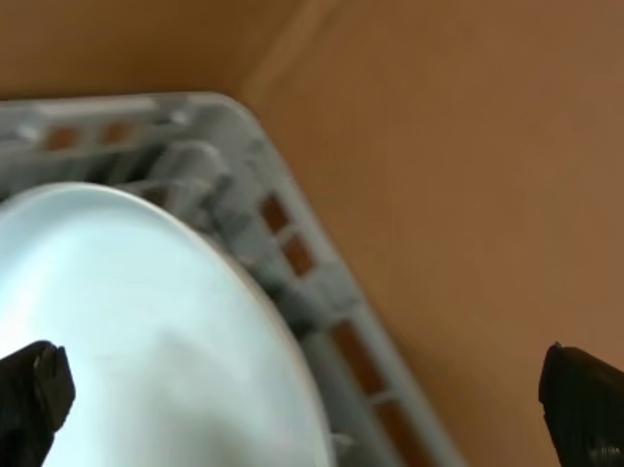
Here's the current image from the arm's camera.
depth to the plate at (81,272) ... 0.248 meters
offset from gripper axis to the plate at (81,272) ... left: 0.110 meters, down: 0.072 meters
